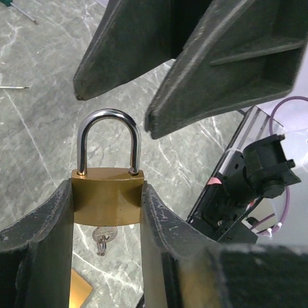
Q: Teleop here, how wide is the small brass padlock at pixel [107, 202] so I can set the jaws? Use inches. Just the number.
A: 1.2
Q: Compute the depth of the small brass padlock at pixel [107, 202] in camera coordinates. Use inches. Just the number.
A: 5.5
